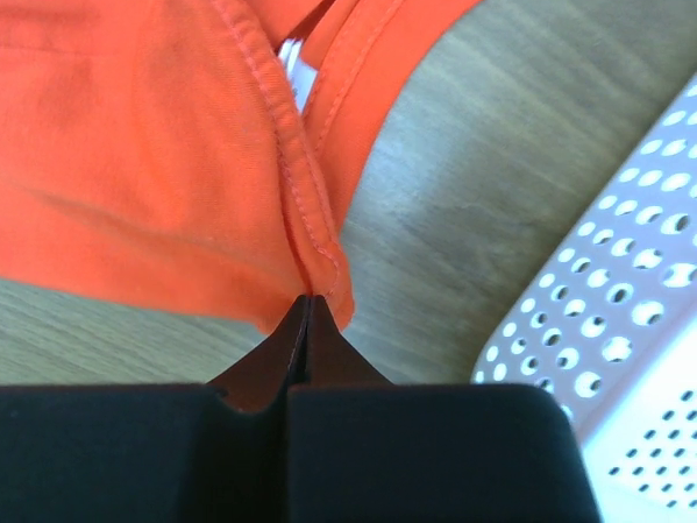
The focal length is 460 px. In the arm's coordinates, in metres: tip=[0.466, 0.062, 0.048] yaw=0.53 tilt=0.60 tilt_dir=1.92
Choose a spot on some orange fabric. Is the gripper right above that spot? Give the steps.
Orange fabric: pixel (140, 164)
Spot straight below the gripper: (307, 288)
Error right in the picture ≈ -0.053 m
Error up in the picture ≈ 0.045 m
Picture right, in the arm's axes = (cos(yaw), sin(yaw)) = (cos(0.53), sin(0.53)) = (0.863, 0.506)
Picture up, in the arm's axes = (-sin(yaw), cos(yaw)) = (-0.506, 0.863)
Move = error right × picture right + error up × picture up = -0.053 × (0.863, 0.506) + 0.045 × (-0.506, 0.863) = (-0.069, 0.012) m
Goal = tip + move = (0.466, 0.062) + (-0.069, 0.012) = (0.397, 0.074) m
Length of the move = √((-0.069)² + 0.012²) = 0.070 m
Lined up (within 0.02 m)? 0.070 ≥ 0.02, so no
